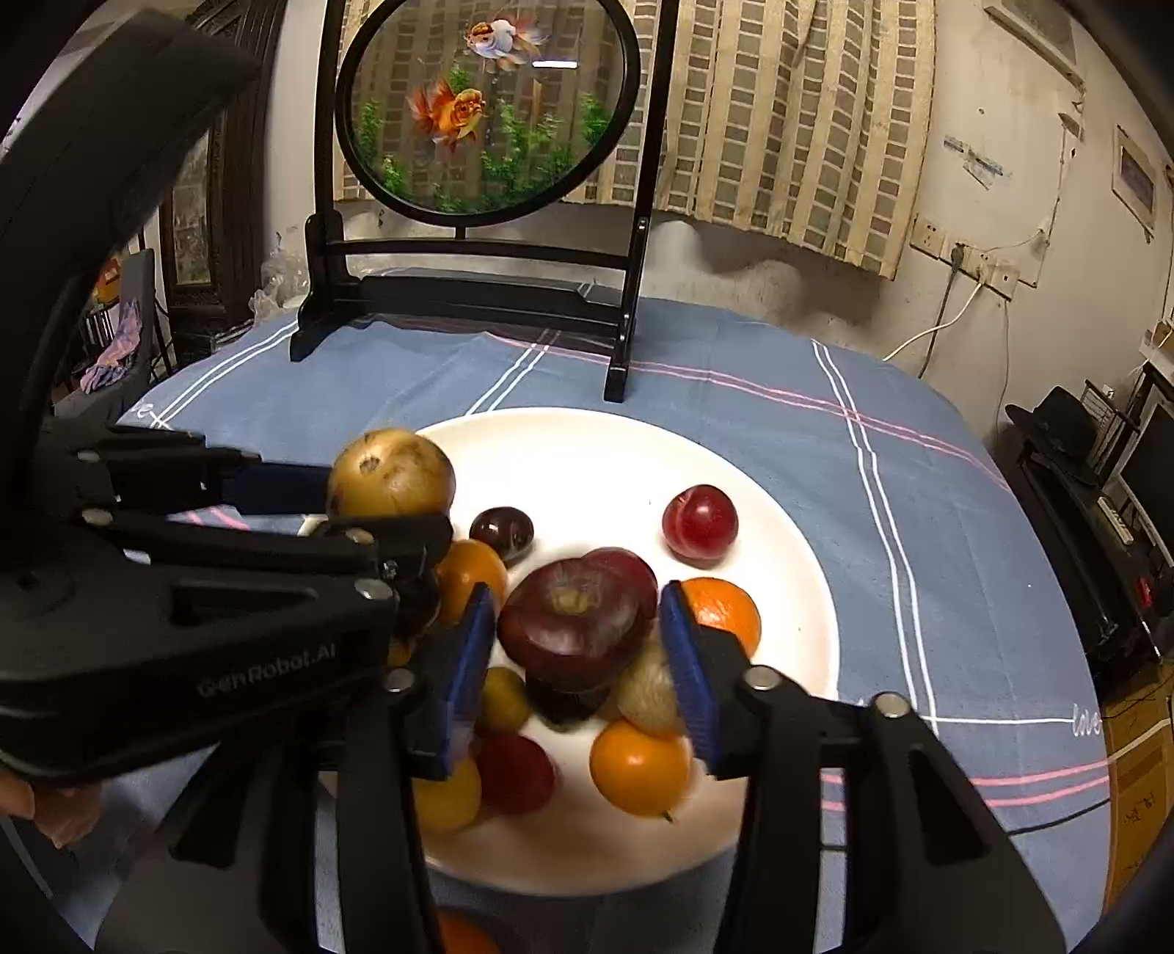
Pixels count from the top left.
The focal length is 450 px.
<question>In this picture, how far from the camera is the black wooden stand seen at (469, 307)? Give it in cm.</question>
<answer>41.7</answer>
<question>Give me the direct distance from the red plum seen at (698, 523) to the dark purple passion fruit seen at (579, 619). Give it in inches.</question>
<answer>4.9</answer>
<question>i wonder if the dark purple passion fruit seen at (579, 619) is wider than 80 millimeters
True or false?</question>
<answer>False.</answer>
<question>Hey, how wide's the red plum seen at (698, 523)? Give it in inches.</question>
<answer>1.5</answer>
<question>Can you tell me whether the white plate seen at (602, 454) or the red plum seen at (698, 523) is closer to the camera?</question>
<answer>red plum</answer>
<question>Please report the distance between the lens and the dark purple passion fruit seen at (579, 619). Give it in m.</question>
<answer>0.104</answer>
